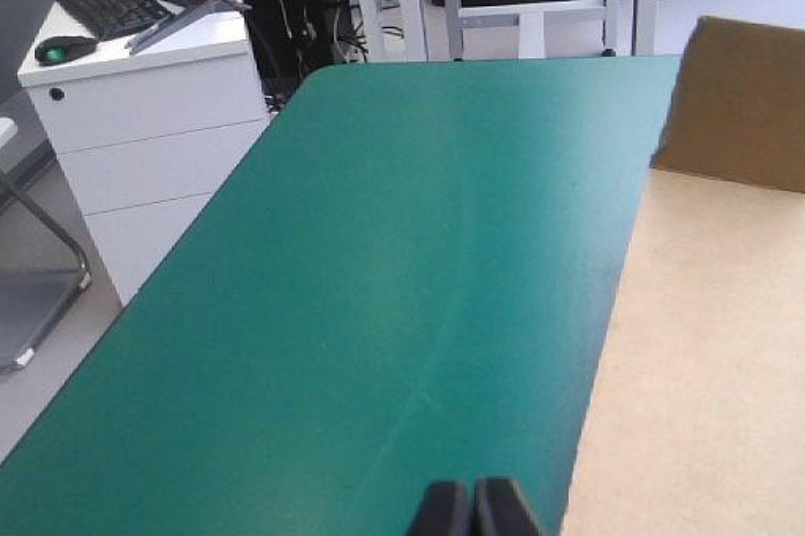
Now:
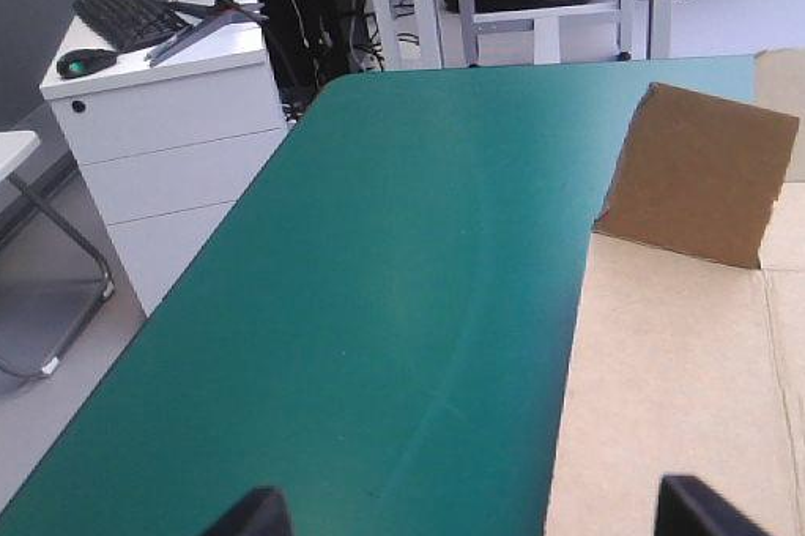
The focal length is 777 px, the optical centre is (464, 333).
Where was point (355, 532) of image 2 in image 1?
[331, 524]
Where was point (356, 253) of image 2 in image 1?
[337, 244]
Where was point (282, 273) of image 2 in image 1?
[261, 264]
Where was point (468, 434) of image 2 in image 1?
[447, 427]
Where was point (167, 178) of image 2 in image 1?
[147, 168]
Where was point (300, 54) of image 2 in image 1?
[283, 44]
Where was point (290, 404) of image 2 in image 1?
[268, 395]
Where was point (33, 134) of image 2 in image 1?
[10, 122]
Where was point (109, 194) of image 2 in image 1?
[87, 183]
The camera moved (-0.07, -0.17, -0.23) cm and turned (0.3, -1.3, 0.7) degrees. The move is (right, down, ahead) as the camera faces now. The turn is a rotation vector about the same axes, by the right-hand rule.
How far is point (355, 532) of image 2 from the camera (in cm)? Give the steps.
In image 1: (331, 524)
Lens distortion: small
Corrected for the turn = (331, 524) rotated by (-0.3, 1.3, -0.7) degrees = (351, 529)
Disparity in x = 351 - 355 = -4 px, too small to triangulate
Depth: about 32.9 cm
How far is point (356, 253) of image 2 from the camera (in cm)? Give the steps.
In image 1: (337, 244)
Lens distortion: small
Corrected for the turn = (337, 244) rotated by (-0.3, 1.3, -0.7) degrees = (354, 250)
Disparity in y = 250 - 253 = -3 px, too small to triangulate
Depth: about 50.0 cm
